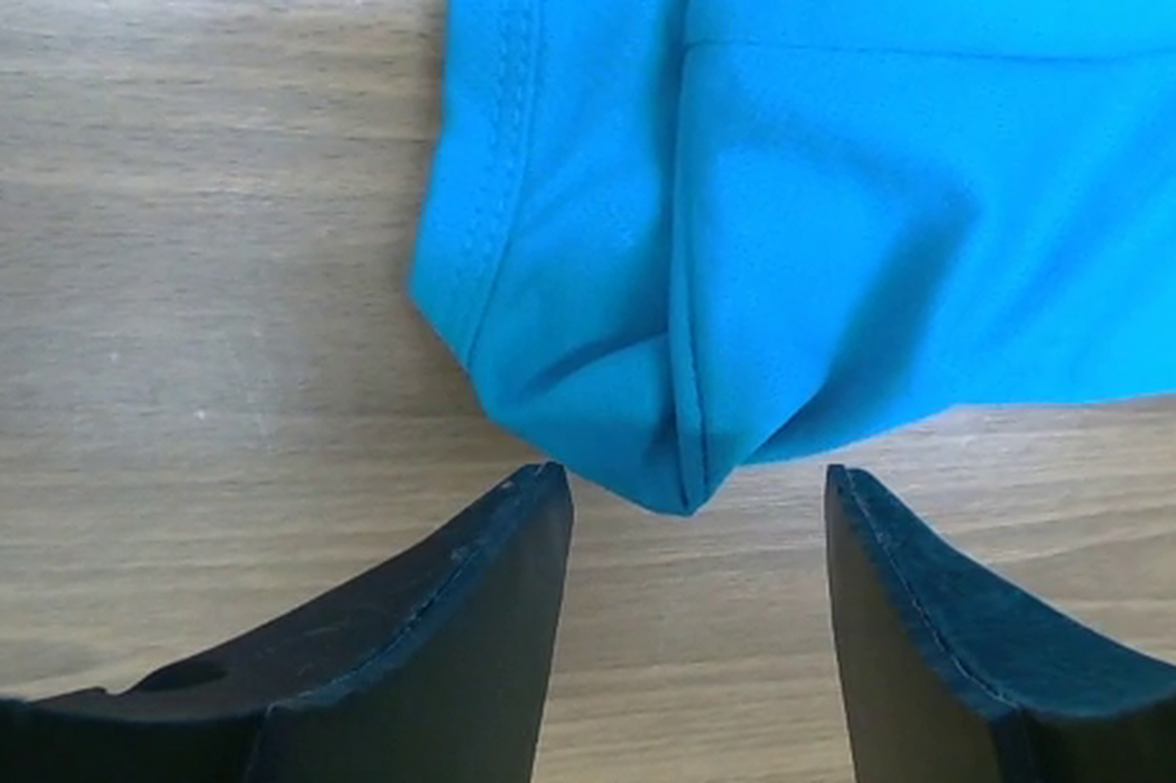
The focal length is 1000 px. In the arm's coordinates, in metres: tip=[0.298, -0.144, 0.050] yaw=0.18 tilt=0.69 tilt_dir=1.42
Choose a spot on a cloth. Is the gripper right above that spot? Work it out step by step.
Cloth: at (894, 87)
Where the gripper would land: (664, 439)
Gap right in the picture ≈ 0.042 m
Gap up in the picture ≈ 0.058 m
Picture right, in the arm's axes = (cos(yaw), sin(yaw)) = (cos(0.18), sin(0.18)) = (0.984, 0.179)
Picture up, in the arm's axes = (-sin(yaw), cos(yaw)) = (-0.179, 0.984)
Move = gap right × picture right + gap up × picture up = 0.042 × (0.984, 0.179) + 0.058 × (-0.179, 0.984) = (0.031, 0.065) m
New position = tip + move = (0.298, -0.144) + (0.031, 0.065) = (0.329, -0.079) m
Distance to move = √(0.031² + 0.065²) = 0.072 m
Lined up (within 0.02 m)? 0.072 ≥ 0.02, so no
